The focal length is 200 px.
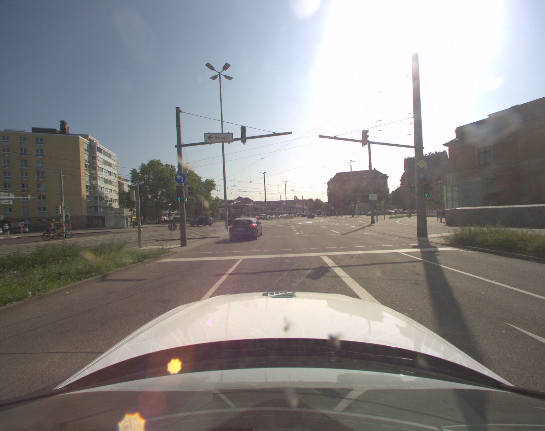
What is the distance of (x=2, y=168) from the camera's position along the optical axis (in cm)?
4614

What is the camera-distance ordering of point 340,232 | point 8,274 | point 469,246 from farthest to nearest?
point 340,232 > point 469,246 > point 8,274

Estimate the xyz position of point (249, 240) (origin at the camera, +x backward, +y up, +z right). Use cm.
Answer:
(-1277, -163, -168)

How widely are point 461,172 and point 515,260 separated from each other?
31.3 metres

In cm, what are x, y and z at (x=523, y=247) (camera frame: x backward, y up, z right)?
(-664, -107, 805)

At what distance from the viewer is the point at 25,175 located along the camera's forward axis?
47451 mm

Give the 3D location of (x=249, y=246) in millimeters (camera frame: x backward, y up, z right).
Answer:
(-10356, -1588, -1385)

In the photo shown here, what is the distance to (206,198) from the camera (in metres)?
75.8

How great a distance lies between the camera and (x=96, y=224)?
57.1 meters

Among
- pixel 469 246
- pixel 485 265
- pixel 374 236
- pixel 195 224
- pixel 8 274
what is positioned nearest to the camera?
pixel 8 274

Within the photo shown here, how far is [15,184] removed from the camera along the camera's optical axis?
46.7m

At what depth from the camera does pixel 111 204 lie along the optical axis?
62493 millimetres

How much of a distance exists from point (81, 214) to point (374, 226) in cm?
6511

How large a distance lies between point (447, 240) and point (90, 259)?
1426 cm

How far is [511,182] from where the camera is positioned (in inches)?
999

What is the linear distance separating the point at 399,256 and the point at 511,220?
1349 cm

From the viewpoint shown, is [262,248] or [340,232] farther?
[340,232]

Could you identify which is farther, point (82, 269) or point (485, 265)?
point (485, 265)

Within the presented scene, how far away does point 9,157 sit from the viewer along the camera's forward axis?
154ft

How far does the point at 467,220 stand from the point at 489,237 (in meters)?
10.6

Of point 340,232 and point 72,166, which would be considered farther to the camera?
point 72,166

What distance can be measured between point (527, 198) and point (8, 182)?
306 feet

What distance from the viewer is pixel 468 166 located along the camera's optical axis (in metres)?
28.9
